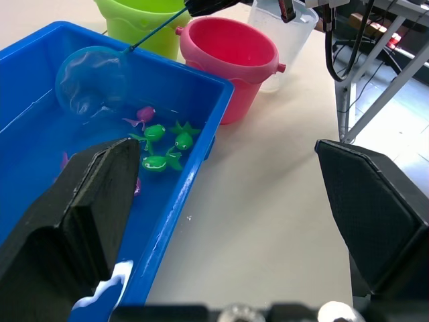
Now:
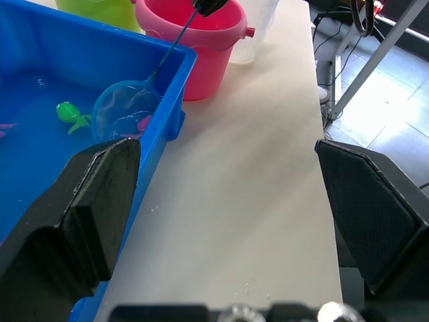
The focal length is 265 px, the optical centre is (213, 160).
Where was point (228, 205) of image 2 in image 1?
[252, 226]
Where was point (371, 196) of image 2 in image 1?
on the gripper
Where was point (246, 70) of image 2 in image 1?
[271, 98]
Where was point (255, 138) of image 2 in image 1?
[278, 164]
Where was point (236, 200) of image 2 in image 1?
[260, 222]
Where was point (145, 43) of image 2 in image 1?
[189, 74]
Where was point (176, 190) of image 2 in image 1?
[206, 208]
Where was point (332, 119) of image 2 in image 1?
hidden
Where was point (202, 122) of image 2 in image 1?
[230, 145]
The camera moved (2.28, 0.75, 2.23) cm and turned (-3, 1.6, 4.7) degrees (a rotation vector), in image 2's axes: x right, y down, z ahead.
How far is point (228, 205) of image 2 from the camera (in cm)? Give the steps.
In image 1: (252, 226)
Lens distortion: small
Without the rotation = (252, 226) rotated by (3, -1.6, -4.7) degrees = (249, 208)
Shift in x = 249 − 228 = 21 px
Pixels from centre = 249 − 213 = 36 px
Depth = (focal length × move right − pixels from centre × move ahead) ÷ shift = (265 × 2.28 − 36 × 2.23) ÷ 21 = (604.2 − 80.28) ÷ 21 = 523.92 ÷ 21 = 24.9 cm
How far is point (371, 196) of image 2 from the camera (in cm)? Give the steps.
In image 1: it moves with the camera, so can't triangulate
Depth ≈ 6.7 cm
